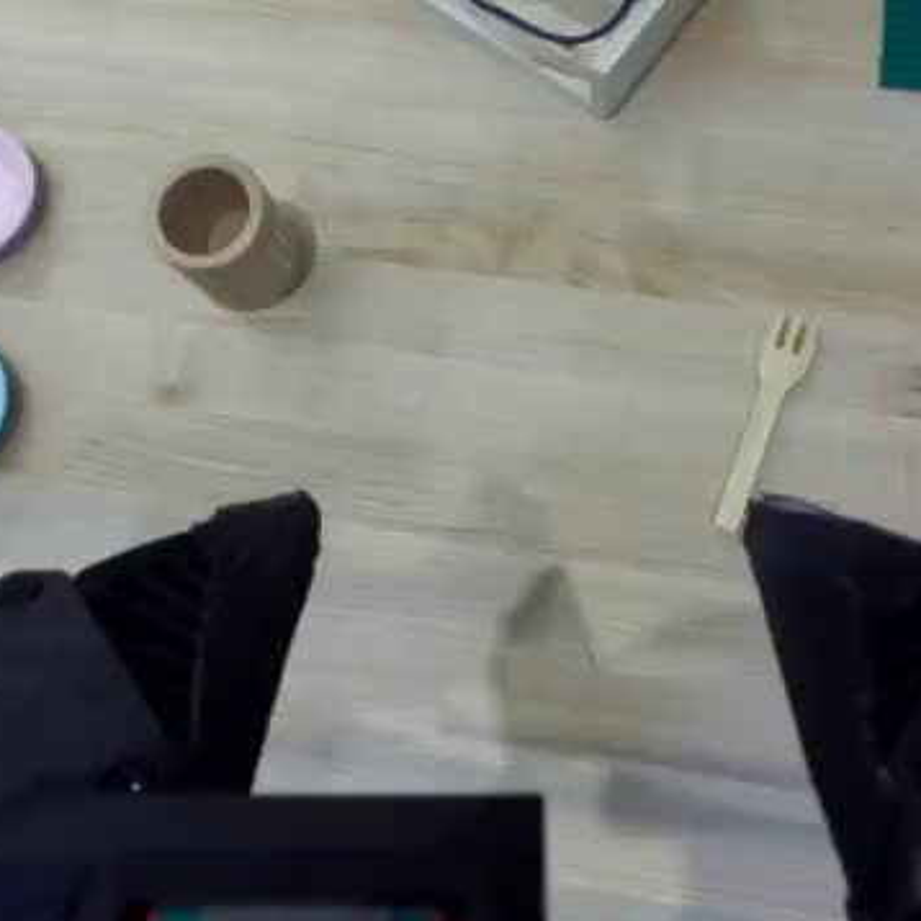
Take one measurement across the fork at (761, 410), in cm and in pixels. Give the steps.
Physical size ≈ 11.1 cm
Endpoints: (716, 519), (802, 315)
Apparent size = √((802 − 716)² + (519 − 315)²) = 221 px
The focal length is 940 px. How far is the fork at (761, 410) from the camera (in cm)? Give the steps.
Distance from the camera = focal length × physical size ÷ apparent size = 940 × 11.1 ÷ 221 = 47.2 cm
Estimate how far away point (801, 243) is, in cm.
47.6
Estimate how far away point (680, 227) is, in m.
0.483
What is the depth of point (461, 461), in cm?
46.7
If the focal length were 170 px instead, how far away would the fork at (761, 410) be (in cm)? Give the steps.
Distance from the camera = focal length × physical size ÷ apparent size = 170 × 11.1 ÷ 221 = 8.5 cm
